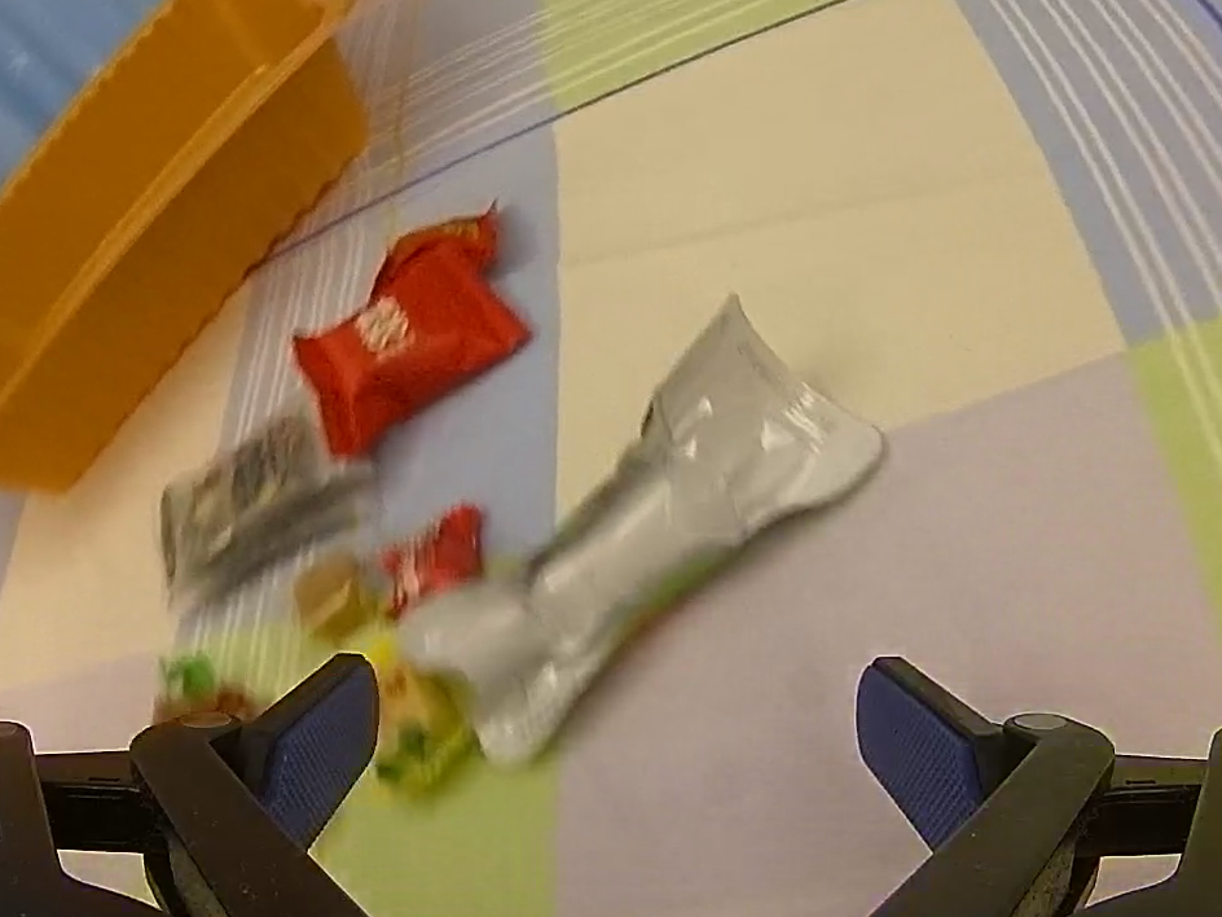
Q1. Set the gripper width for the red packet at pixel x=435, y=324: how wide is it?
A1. 1.4 inches

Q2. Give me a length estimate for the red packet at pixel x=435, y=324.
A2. 2.5 inches

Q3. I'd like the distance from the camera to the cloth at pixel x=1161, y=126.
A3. 8.7 inches

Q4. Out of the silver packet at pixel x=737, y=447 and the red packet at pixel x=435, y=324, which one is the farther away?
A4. the red packet

